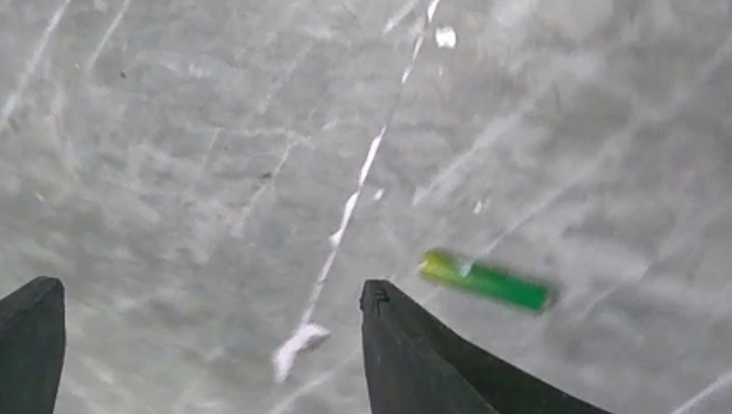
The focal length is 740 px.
### I'm checking: point <668, 290> further than 40 centimetres from the camera? Yes or no?
no

### depth from camera for point <275, 0>
~28.7 centimetres

### Who's farther from the camera here, point <726, 188> or point <369, 210>?
point <369, 210>

